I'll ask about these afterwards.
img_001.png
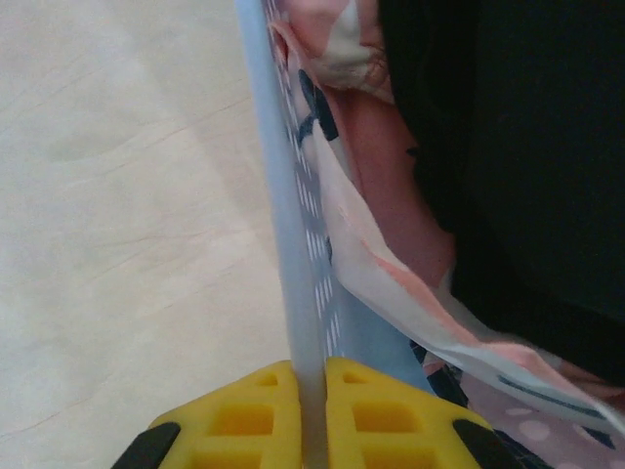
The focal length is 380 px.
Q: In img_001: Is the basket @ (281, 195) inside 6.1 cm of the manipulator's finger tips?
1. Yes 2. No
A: 1
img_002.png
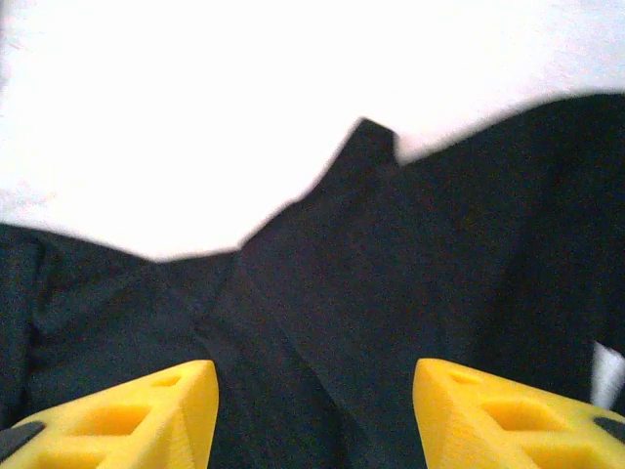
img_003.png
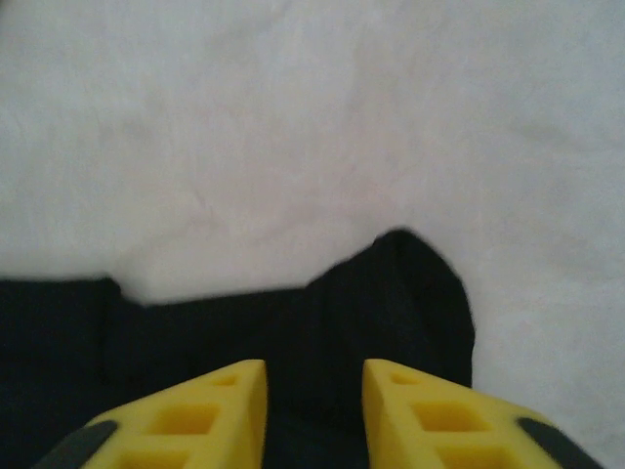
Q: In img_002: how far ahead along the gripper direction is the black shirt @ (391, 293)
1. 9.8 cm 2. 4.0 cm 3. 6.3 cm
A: 1
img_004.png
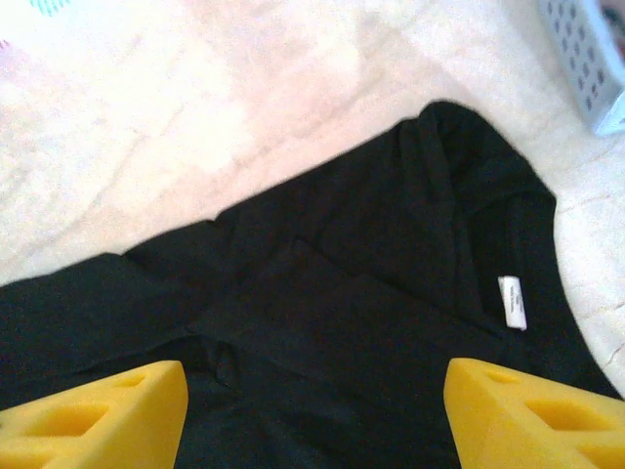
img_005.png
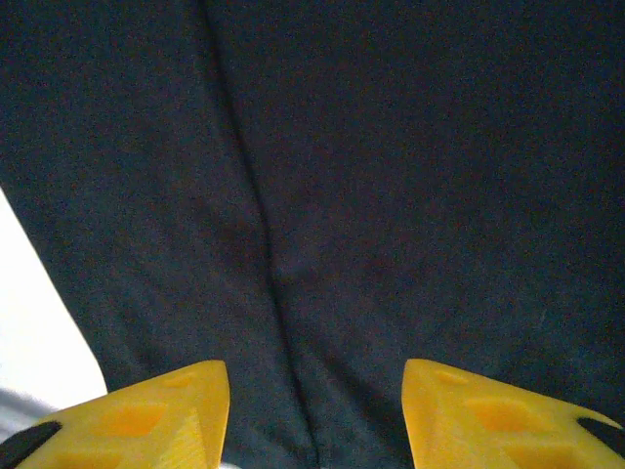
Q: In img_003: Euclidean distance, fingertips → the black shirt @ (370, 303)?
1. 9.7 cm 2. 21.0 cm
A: 1
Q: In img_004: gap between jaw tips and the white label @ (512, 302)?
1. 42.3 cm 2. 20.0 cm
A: 2
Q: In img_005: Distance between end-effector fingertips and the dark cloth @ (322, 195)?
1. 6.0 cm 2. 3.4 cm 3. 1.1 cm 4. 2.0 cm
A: 1
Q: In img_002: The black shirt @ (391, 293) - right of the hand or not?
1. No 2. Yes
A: 2
